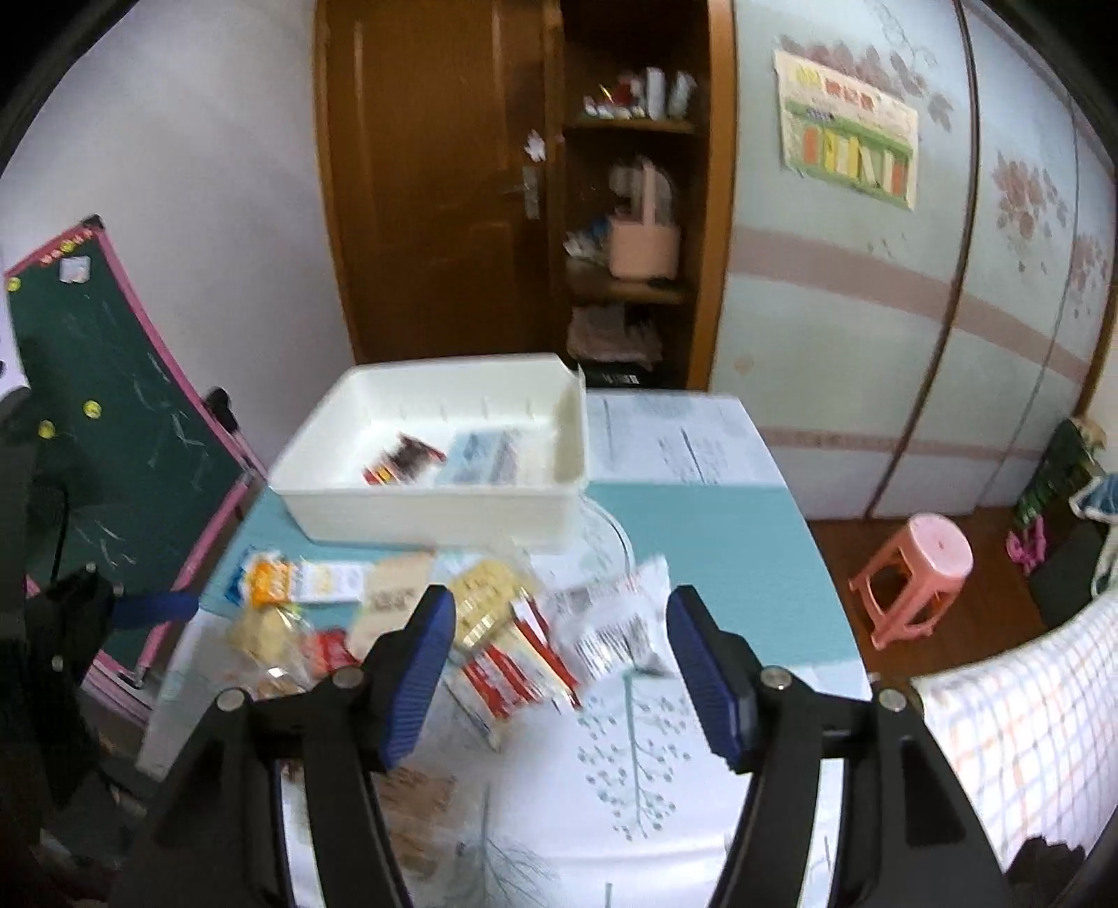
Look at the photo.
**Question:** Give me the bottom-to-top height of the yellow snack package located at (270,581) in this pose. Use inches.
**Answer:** 1.9 in

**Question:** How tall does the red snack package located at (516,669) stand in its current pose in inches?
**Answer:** 1.2 in

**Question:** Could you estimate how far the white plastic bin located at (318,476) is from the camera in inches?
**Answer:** 17.4 in

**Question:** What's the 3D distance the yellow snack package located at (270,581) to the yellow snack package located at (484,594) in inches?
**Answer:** 7.9 in

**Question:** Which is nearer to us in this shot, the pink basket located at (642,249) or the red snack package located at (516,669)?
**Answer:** the red snack package

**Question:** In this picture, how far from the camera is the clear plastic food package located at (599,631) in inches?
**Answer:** 11.2 in

